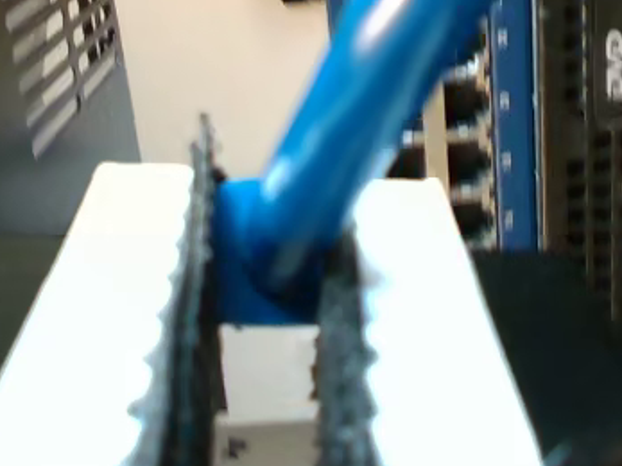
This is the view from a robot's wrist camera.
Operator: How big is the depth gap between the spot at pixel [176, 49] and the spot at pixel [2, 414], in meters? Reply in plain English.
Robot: About 1.870m.
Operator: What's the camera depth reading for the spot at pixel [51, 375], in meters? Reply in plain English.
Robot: Its depth is about 0.076m.
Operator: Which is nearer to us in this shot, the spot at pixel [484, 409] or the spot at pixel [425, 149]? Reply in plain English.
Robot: The spot at pixel [484, 409], I think.
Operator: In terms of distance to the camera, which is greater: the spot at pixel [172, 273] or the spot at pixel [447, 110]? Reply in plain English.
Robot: Probably the spot at pixel [447, 110].
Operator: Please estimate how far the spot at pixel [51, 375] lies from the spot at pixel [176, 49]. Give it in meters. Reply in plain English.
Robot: Around 1.910m.
